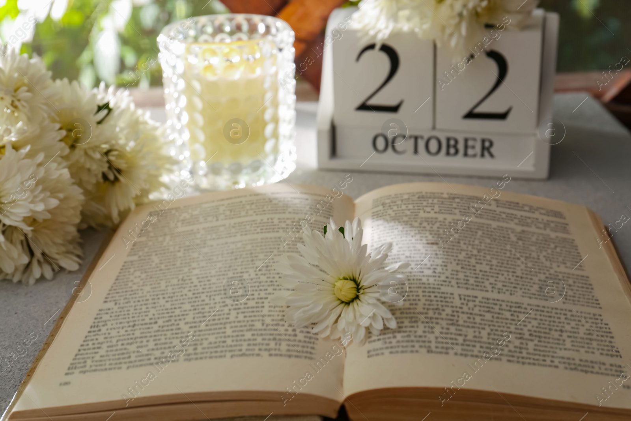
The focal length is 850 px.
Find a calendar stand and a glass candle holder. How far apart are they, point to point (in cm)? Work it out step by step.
Calendar stand: pixel (441, 140), depth ≈ 50.4 cm
Glass candle holder: pixel (231, 98), depth ≈ 46.8 cm
Gap across the image ≈ 12.3 cm
Depth gap = 50.4 - 46.8 = 3.6 cm
Total distance = √(gap across the image² + depth gap²) = √(12.3² + 3.6²) = 12.8 cm
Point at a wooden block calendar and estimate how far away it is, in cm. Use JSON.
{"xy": [438, 102], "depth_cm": 49.4}
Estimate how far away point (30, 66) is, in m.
0.409
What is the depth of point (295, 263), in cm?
36.7
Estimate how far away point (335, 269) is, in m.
0.369
